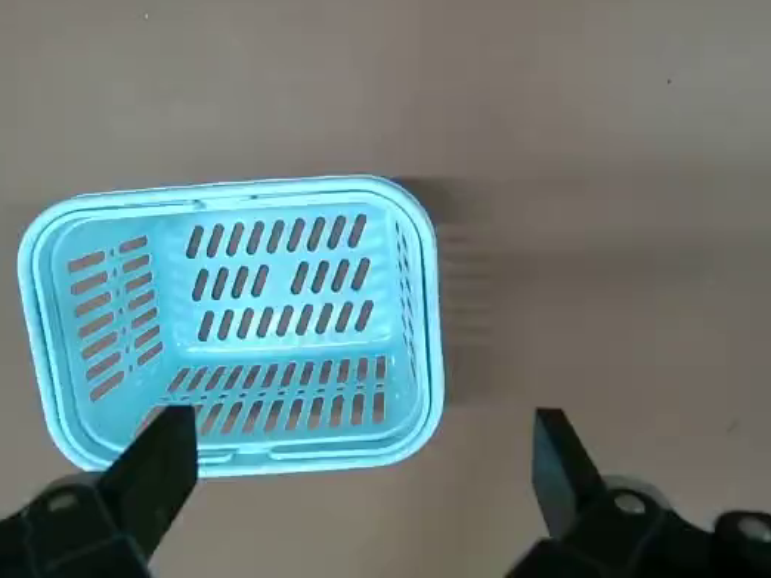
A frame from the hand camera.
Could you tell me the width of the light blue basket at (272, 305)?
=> 32.0 cm
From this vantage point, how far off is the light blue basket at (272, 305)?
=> 62.7 cm
